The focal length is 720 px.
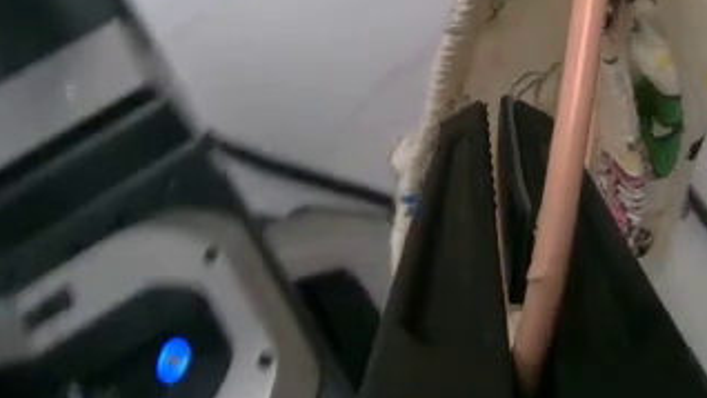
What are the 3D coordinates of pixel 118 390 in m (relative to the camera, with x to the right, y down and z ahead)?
(-0.115, 0.094, 0.381)

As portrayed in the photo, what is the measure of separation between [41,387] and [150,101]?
0.512 ft

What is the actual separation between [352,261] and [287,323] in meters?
0.431

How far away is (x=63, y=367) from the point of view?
37.8cm

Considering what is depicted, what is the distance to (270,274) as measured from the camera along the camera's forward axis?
1.247 ft

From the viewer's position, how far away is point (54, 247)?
413mm

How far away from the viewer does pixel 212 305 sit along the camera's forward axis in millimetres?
368

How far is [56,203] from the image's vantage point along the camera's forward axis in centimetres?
41.6

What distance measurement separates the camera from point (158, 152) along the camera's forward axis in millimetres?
418

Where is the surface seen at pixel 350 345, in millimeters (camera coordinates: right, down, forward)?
(0, 149, 754)

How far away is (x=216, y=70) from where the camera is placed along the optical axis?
1210 millimetres

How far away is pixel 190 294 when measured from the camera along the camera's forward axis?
37.4cm

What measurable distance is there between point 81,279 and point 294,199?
72.3 centimetres

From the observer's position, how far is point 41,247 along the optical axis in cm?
41.5

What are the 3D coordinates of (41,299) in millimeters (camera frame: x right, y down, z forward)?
(-157, 50, 389)
